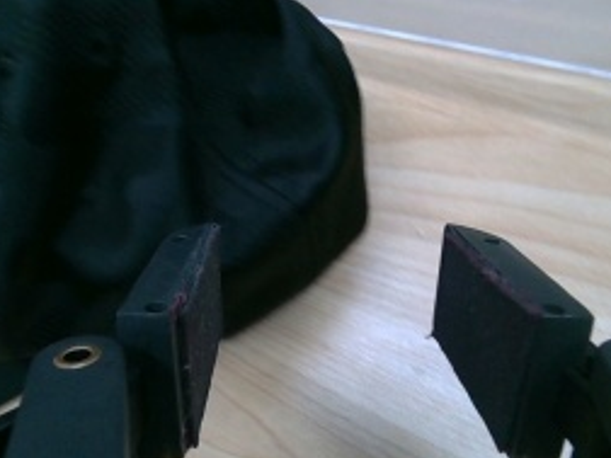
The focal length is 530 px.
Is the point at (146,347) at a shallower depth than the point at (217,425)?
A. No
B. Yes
B
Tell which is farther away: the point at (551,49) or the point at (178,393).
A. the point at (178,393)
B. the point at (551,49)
B
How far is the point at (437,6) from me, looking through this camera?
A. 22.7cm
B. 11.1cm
A
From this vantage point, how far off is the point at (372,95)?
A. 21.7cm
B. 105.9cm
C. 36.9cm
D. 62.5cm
A
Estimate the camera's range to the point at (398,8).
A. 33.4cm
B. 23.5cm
B
